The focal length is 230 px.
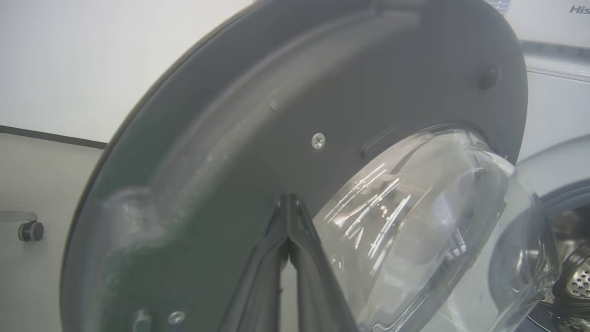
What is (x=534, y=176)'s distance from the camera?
293 mm

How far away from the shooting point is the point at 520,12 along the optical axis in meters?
0.287

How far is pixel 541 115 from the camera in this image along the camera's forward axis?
277 mm

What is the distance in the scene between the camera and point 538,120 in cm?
27.9

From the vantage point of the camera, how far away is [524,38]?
28.8 centimetres

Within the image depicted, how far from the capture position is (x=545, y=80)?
10.77 inches

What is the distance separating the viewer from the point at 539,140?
10.99 inches

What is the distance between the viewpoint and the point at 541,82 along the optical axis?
276 millimetres
